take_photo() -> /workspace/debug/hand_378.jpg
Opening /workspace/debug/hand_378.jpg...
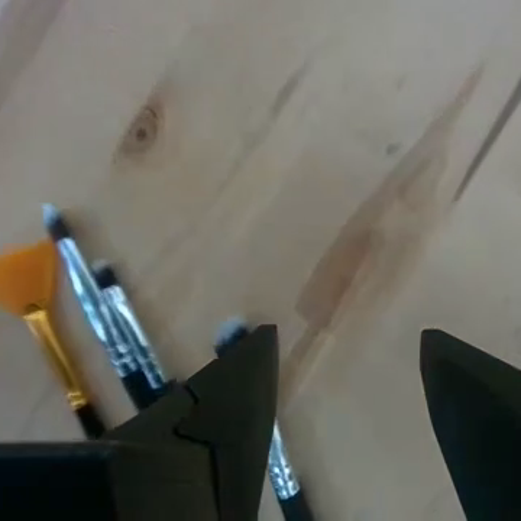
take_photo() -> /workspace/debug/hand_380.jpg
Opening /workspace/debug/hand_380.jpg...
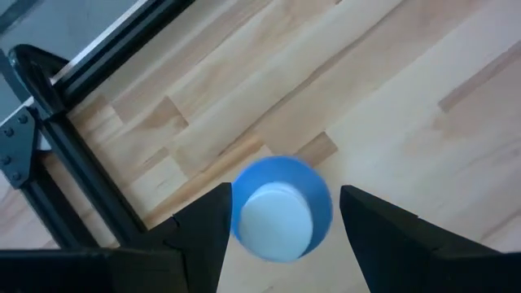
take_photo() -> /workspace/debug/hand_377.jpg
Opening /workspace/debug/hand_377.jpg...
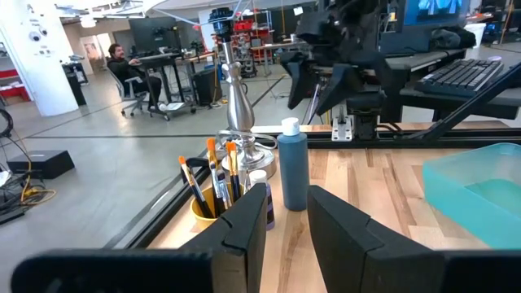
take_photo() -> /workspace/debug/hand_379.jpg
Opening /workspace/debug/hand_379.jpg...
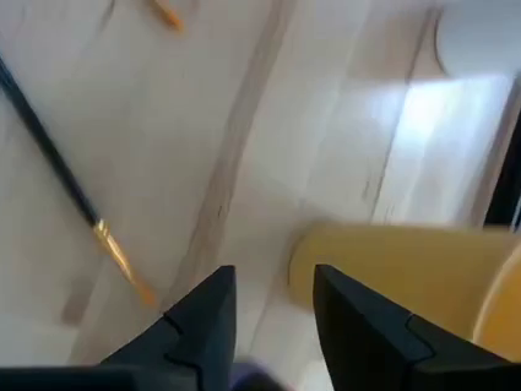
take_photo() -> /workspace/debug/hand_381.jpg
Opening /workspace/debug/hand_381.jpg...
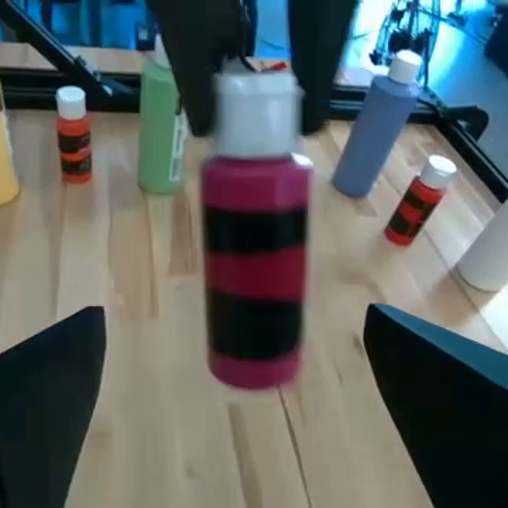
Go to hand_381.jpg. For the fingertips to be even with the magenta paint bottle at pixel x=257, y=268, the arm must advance 0.027 m.
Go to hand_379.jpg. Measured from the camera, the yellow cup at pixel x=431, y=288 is 0.138 m away.
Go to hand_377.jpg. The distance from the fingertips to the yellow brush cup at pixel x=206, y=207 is 0.266 m.
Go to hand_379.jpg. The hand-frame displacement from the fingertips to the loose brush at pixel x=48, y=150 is 0.083 m to the left, 0.028 m up and 0.050 m forward.
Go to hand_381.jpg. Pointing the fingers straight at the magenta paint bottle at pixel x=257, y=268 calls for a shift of 0.005 m to the right and 0.004 m up.
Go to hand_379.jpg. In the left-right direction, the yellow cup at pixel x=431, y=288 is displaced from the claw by 0.054 m to the right.
